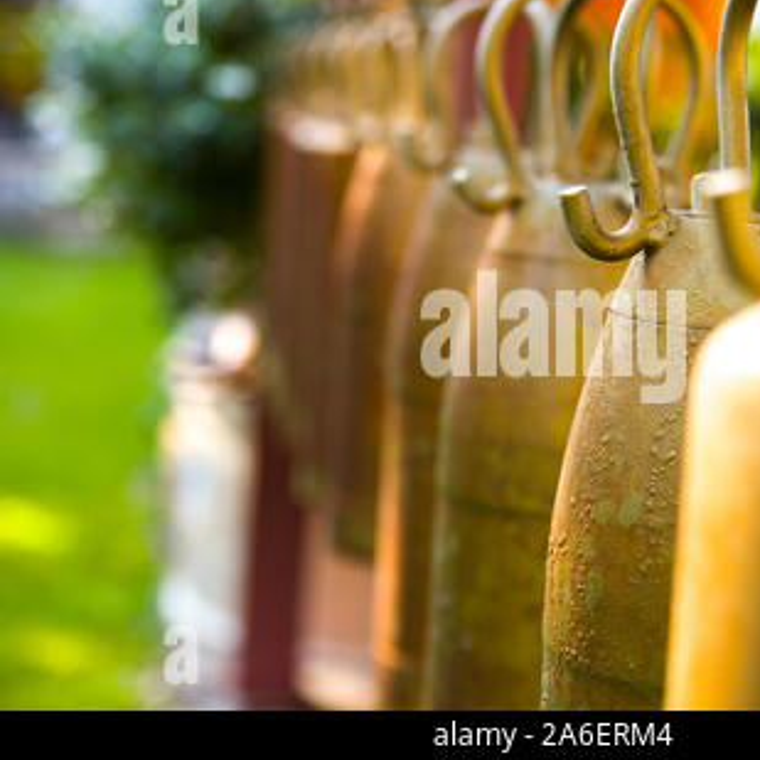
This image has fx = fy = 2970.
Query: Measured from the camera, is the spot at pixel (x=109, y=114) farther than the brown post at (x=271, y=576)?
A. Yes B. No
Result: A
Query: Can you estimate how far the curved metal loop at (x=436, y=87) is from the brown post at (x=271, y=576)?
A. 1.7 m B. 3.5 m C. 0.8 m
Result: A
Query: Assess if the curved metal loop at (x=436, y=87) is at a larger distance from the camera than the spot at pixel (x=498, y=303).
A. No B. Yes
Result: B
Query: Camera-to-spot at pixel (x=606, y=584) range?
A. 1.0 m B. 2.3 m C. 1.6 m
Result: C
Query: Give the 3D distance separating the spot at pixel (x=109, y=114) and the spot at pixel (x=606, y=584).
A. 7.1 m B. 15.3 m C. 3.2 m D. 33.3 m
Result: C
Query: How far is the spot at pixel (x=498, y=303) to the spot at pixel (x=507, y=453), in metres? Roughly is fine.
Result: 0.1 m
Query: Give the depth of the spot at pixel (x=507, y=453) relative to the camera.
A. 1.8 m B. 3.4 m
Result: A
